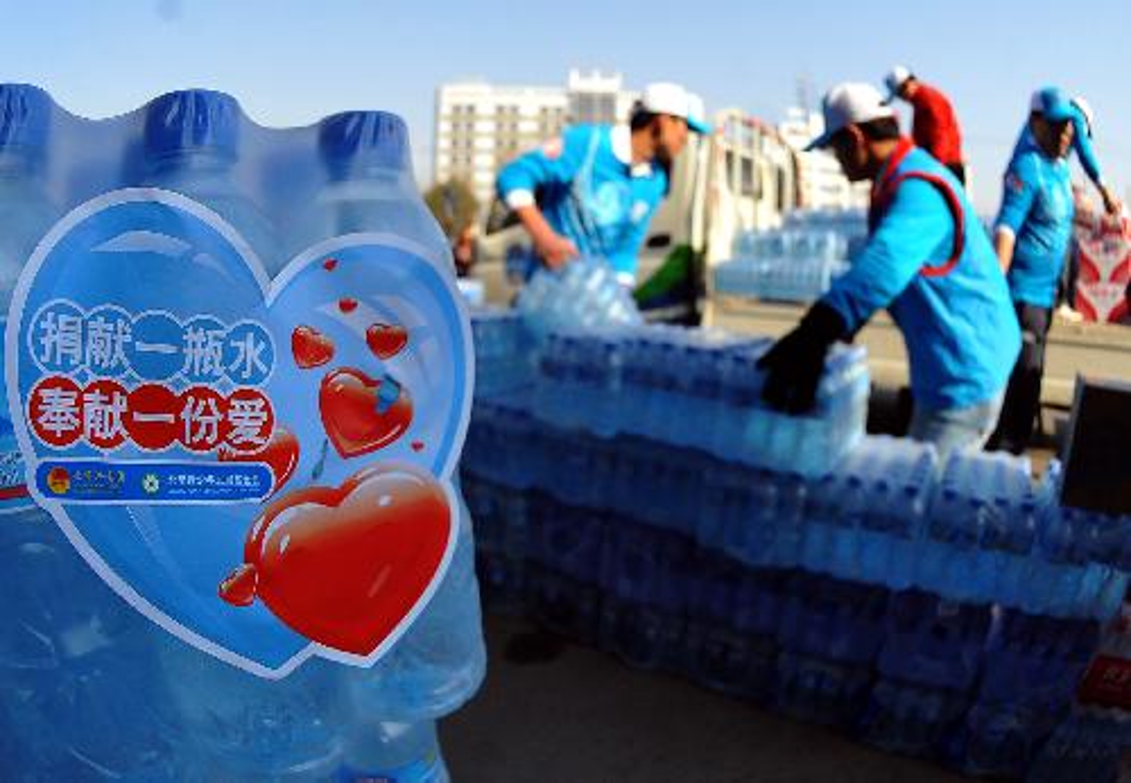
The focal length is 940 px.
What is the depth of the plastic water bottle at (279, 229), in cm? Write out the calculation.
Edge pixels: (232, 98), (232, 782)
True size: about 26.4 cm
Apparent size = 782 - 98 = 684 px
Depth = focal length * true size / apparent size = 940 * 26.4 / 684 = 36.3 cm
